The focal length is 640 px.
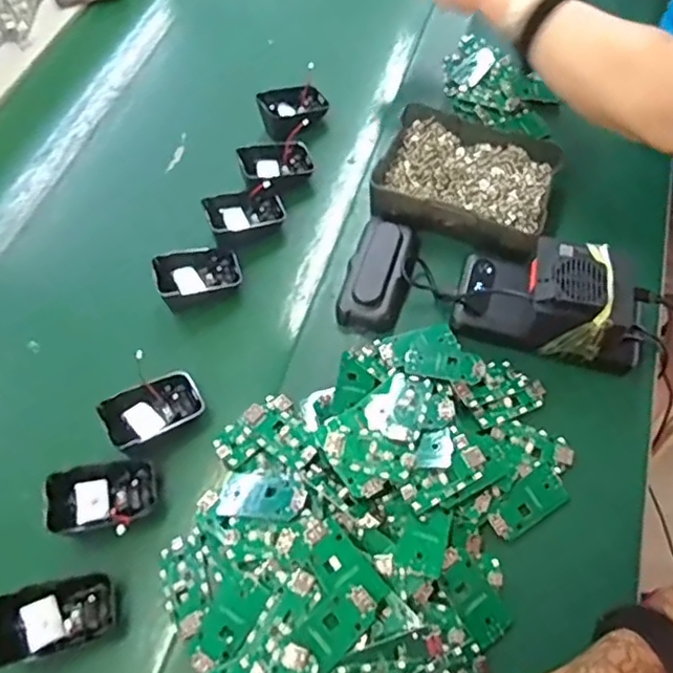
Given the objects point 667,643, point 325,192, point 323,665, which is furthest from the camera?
point 325,192

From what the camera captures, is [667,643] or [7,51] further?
[7,51]

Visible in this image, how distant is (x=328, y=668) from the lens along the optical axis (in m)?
0.409

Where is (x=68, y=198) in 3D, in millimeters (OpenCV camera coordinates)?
(-252, -135, 641)

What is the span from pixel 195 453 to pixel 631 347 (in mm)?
363

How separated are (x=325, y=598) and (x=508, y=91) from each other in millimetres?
517

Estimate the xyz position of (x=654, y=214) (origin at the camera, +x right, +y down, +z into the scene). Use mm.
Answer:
(327, -126, 614)

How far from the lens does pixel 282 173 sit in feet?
2.043

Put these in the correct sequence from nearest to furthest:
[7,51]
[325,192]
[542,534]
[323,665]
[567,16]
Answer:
1. [323,665]
2. [542,534]
3. [567,16]
4. [325,192]
5. [7,51]

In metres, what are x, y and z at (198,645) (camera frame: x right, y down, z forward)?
(-0.085, 0.197, 0.444)

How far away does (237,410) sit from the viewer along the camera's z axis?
0.554 meters

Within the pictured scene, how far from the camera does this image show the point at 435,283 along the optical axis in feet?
1.833

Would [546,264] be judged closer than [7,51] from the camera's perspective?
Yes

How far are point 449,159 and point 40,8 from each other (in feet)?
1.749

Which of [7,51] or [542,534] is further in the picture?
[7,51]

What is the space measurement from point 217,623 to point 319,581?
7.2cm

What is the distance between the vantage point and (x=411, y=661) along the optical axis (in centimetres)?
41.6

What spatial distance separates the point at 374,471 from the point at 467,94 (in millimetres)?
424

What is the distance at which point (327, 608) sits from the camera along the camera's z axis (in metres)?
0.422

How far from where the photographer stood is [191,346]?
57.6 centimetres

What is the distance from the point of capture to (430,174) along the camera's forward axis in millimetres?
600

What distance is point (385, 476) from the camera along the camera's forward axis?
0.463 meters

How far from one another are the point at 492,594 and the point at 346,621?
0.345 feet
